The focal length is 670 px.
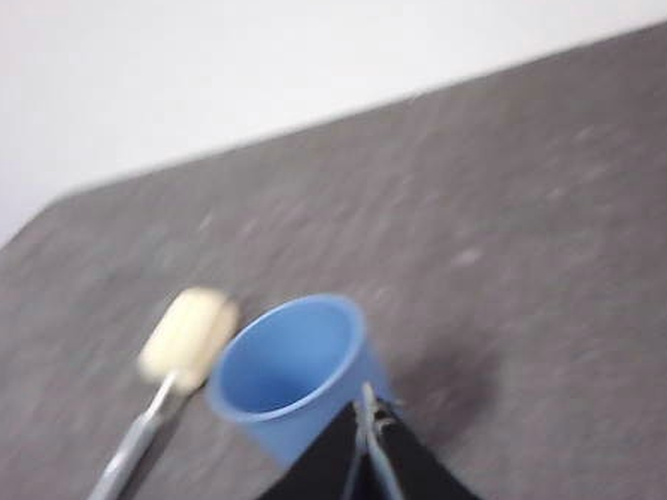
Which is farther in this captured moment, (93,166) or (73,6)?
(93,166)

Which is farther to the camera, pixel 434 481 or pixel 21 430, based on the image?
pixel 21 430

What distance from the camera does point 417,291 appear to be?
501mm

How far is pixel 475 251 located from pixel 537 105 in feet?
0.691

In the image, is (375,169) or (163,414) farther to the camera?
(375,169)

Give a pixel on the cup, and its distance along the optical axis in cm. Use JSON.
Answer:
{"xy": [288, 366], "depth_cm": 38.0}

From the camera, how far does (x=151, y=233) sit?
2.670 ft

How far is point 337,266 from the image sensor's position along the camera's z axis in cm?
57.6

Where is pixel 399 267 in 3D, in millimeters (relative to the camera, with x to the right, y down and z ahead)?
(53, 14, 536)

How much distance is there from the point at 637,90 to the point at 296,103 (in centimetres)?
41.3

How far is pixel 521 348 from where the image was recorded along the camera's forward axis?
0.409 m

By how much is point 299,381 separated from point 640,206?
0.877 feet

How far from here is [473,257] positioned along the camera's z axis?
0.502 metres

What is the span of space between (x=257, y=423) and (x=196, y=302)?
9.63 inches

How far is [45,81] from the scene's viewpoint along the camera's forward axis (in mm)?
953

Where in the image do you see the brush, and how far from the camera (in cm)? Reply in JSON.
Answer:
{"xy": [169, 366], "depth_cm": 50.6}

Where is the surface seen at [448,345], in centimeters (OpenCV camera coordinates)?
(7.6, 6.4, 44.1)

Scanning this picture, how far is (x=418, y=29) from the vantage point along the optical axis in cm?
74.2

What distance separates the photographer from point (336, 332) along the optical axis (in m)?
0.359
